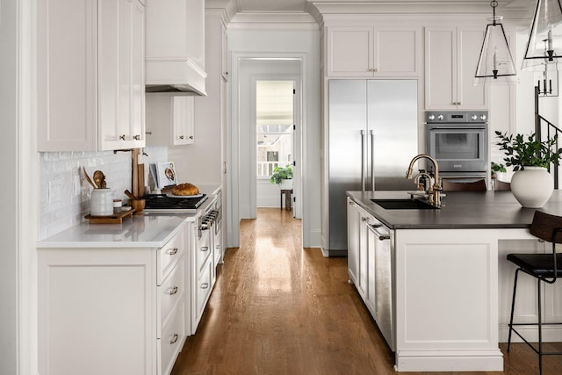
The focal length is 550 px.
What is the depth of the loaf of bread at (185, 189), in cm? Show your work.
Opposite edges: (171, 189), (199, 189)
Real size ≈ 21.9 cm
Apparent size = 199 - 171 = 28 px
Depth = focal length * real size / apparent size = 550 * 21.9 / 28 = 430.2 cm
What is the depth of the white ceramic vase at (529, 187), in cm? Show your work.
Opposite edges: (510, 187), (554, 187)
Real size ≈ 27.7 cm
Apparent size = 554 - 510 = 44 px
Depth = focal length * real size / apparent size = 550 * 27.7 / 44 = 346.2 cm
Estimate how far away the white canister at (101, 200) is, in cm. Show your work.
Opposite edges: (101, 188), (101, 216)
Real size ≈ 15.7 cm
Apparent size = 216 - 188 = 28 px
Depth = focal length * real size / apparent size = 550 * 15.7 / 28 = 308.4 cm
